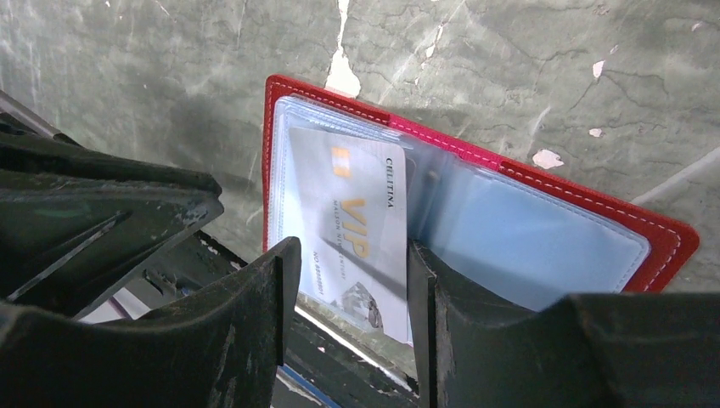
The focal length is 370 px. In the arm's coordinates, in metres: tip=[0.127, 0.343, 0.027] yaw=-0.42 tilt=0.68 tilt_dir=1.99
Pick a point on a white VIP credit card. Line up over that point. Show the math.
White VIP credit card: pixel (348, 167)
Where the gripper would land: (354, 247)
Offset right in the image ≈ -0.001 m
Offset up in the image ≈ 0.035 m
Image right, in the arm's axes = (cos(yaw), sin(yaw)) = (cos(-0.42), sin(-0.42)) = (0.913, -0.408)
Image up, in the arm's axes = (-sin(yaw), cos(yaw)) = (0.408, 0.913)
Move = offset right × image right + offset up × image up = -0.001 × (0.913, -0.408) + 0.035 × (0.408, 0.913) = (0.013, 0.032) m
New position = tip + move = (0.127, 0.343) + (0.013, 0.032) = (0.140, 0.375) m
Length of the move = √(0.013² + 0.032²) = 0.035 m
Already lined up (within 0.02 m)? 0.035 ≥ 0.02, so no
